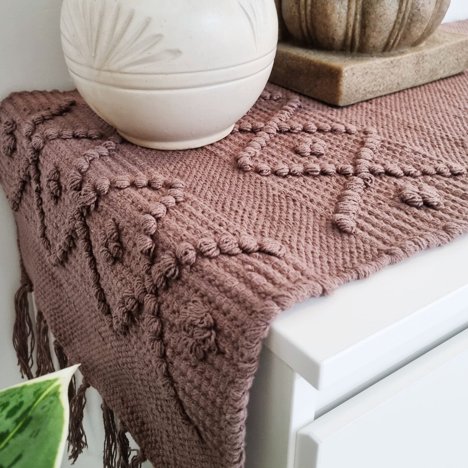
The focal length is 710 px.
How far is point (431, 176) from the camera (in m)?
0.439
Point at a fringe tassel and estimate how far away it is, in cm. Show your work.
Position in the image: (23, 328)
Opposite edges: (21, 262), (23, 377)
Size in the image = √((23 - 21)² + (377 - 262)²) = 115 px
Actual size ≈ 10.0 cm
Depth = focal length × actual size / size in the image = 710 × 10.0 / 115 = 61.7 cm
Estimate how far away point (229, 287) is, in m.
0.355
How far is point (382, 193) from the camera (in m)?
0.423
